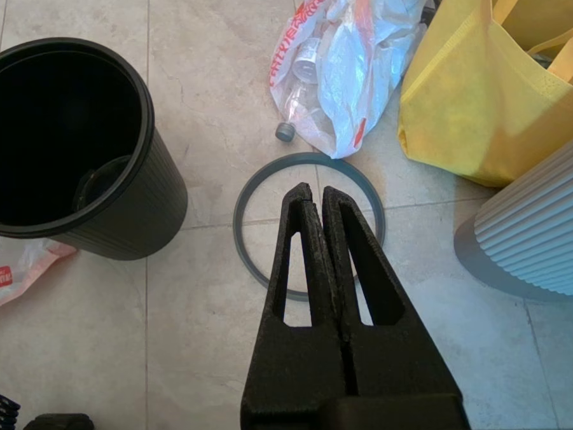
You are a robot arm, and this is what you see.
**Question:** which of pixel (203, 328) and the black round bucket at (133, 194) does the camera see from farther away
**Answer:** Pixel (203, 328), I'd say.

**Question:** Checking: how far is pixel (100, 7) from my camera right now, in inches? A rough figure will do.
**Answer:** Roughly 32 in.

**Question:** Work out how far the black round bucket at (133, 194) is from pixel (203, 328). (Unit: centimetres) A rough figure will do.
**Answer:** It comes to 27 cm.

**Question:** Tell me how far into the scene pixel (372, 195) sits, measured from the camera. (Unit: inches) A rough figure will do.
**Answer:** That's 27 in.

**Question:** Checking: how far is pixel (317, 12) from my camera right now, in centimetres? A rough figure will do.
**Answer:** It's about 64 cm away.

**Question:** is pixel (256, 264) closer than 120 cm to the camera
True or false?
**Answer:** true

